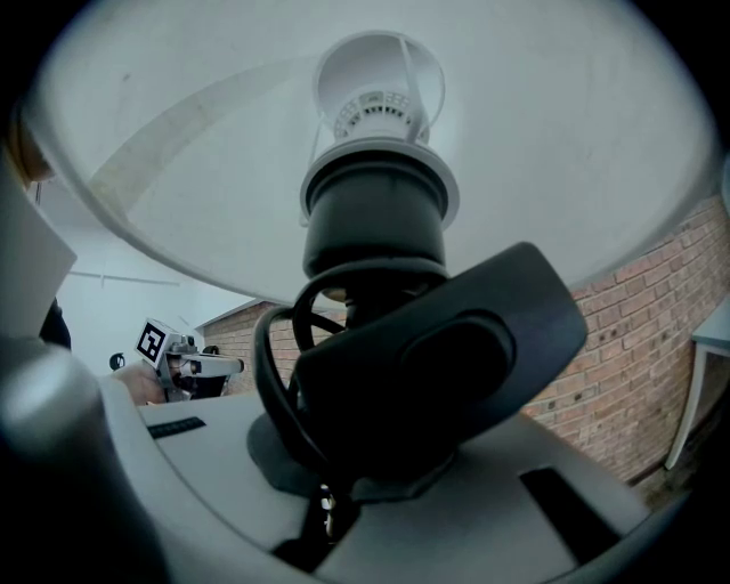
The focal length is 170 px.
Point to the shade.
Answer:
(512, 136)

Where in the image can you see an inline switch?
(432, 366)

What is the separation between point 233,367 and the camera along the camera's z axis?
23.3 cm

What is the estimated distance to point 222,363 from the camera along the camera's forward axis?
0.730ft
